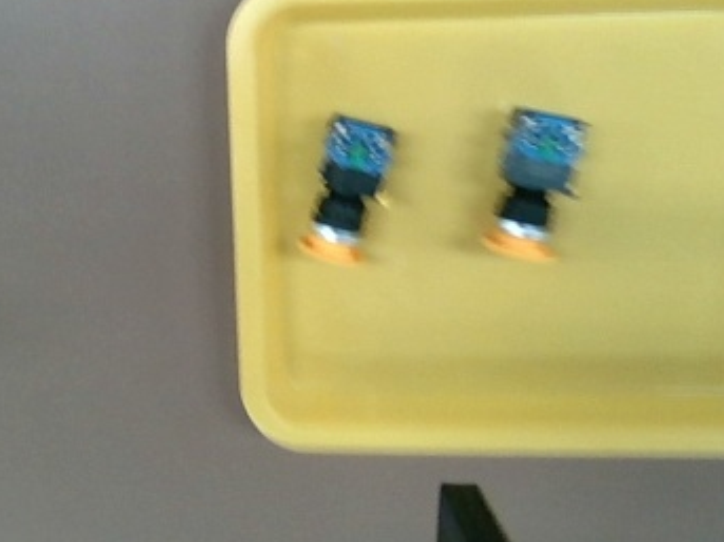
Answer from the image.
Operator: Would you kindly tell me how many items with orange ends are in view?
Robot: There are two items with orange ends.
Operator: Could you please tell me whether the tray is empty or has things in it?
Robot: It has things in it.
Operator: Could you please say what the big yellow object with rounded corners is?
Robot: It is a shallow yellow tray.
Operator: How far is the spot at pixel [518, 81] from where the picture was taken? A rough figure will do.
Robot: Looks like 45 cm.
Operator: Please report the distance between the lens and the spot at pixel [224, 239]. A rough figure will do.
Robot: About 47 cm.
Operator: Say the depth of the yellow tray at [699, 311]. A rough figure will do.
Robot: Estimated at 49 cm.
